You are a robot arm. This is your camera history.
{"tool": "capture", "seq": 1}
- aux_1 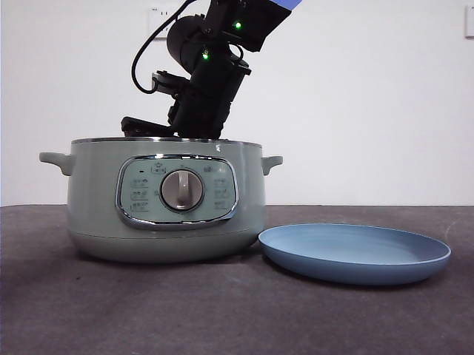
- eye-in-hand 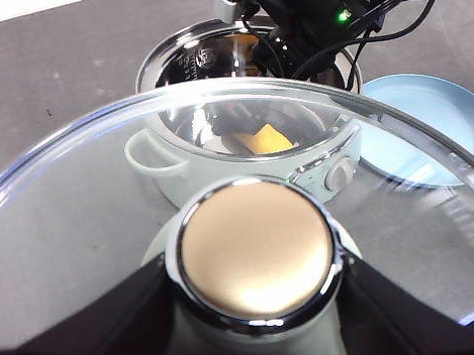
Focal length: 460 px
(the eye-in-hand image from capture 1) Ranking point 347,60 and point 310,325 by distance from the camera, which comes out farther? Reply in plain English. It would be point 347,60.
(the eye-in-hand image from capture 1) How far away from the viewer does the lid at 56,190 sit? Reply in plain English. Close to 47.0 centimetres.
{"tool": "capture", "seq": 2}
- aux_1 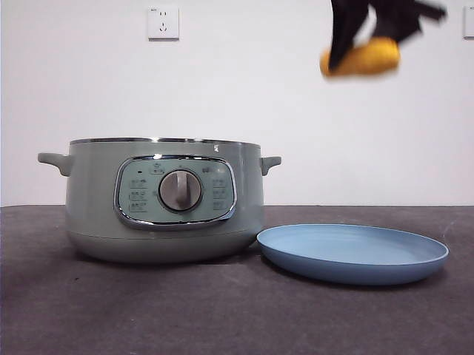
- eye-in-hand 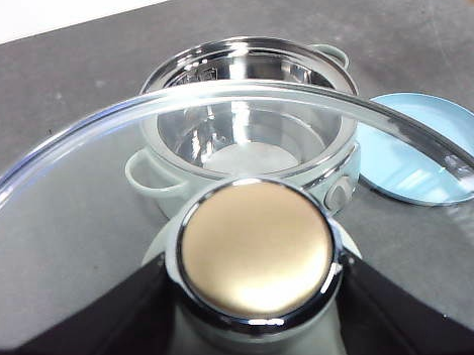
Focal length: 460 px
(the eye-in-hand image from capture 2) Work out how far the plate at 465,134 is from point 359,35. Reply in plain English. Looks like 28.2 centimetres.
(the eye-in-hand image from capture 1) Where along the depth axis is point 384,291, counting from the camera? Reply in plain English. Close to 10.0 centimetres.
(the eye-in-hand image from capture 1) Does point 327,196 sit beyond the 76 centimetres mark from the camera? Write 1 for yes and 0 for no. 0
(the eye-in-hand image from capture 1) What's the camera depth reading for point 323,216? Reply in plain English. Maybe 10.8 centimetres.
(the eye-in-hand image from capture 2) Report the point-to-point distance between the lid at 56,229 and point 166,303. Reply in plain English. Roughly 45.7 centimetres in a straight line.
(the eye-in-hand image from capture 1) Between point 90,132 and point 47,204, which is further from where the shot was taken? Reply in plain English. It would be point 47,204.
